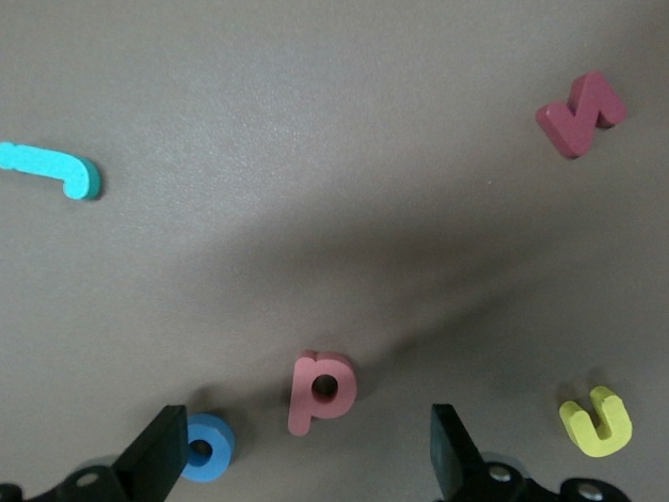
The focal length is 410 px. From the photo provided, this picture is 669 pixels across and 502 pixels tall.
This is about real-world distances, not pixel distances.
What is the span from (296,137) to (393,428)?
0.402ft

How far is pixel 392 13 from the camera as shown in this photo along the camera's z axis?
15.0cm

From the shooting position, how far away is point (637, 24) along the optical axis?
0.154 metres

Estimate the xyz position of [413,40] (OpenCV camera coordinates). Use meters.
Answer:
(0.029, -0.077, 0.151)

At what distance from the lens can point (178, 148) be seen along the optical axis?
0.500 ft

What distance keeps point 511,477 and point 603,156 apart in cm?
12.5

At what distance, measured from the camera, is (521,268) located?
6.42 inches

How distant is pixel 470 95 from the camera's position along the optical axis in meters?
0.154

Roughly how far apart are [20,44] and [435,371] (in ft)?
0.640

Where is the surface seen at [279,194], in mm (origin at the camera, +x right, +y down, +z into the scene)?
(-21, -21, 156)

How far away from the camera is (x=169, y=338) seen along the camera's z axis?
0.160m

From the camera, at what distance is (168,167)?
6.02 inches

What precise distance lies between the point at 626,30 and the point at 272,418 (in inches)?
7.93

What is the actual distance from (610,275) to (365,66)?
12.7 centimetres

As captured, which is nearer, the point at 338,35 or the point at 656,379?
the point at 338,35

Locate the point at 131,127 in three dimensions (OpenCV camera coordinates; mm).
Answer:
(-74, -45, 151)

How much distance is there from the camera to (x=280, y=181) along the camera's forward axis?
0.509ft

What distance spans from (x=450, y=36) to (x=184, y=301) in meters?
0.141

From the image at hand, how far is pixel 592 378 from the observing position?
170 mm
